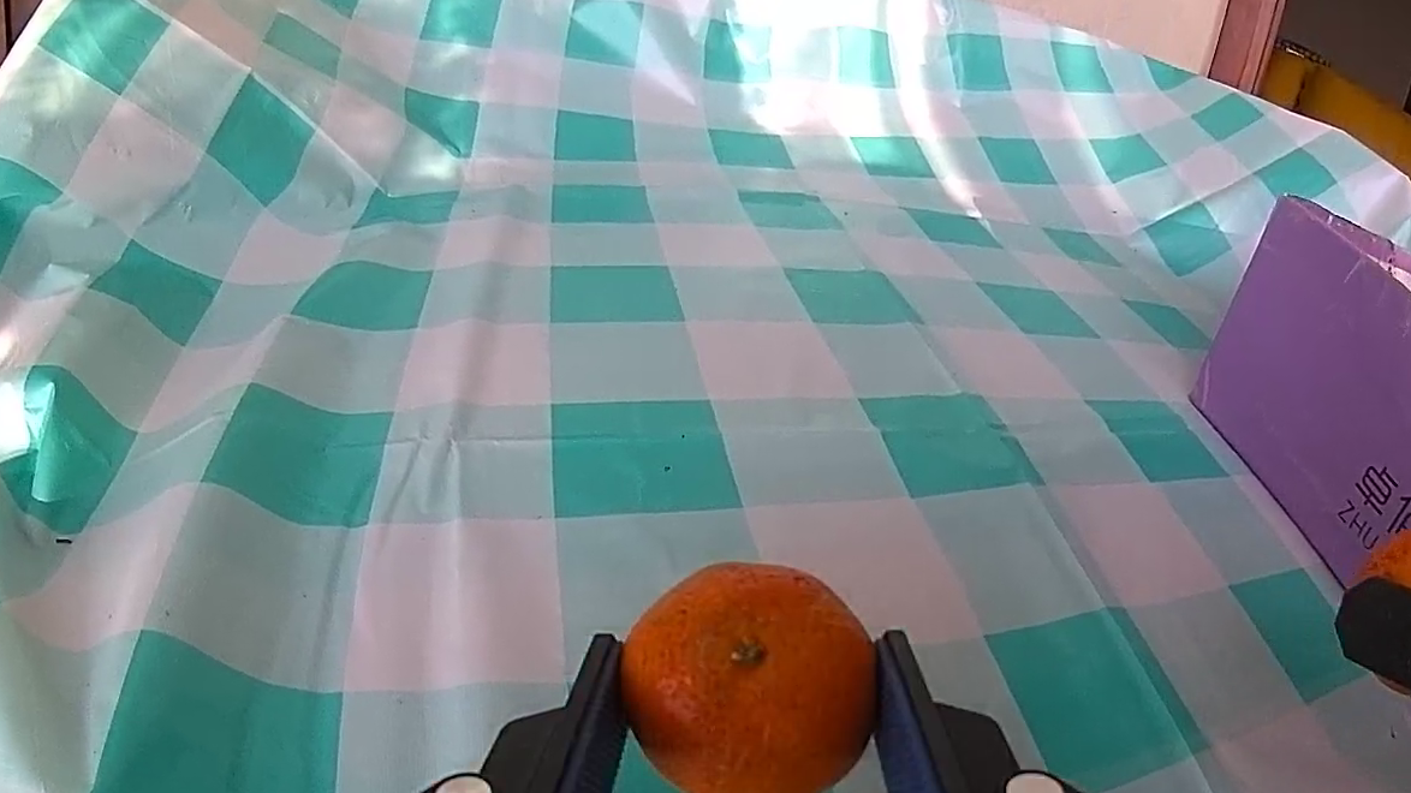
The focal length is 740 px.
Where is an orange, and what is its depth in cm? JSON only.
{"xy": [745, 672], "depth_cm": 10.2}
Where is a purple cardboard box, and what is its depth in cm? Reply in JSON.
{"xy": [1380, 401], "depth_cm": 20.9}
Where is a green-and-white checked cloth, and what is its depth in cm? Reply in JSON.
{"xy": [365, 309], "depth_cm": 27.9}
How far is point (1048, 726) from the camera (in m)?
0.18
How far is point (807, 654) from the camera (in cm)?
10.4
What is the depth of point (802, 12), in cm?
52.6
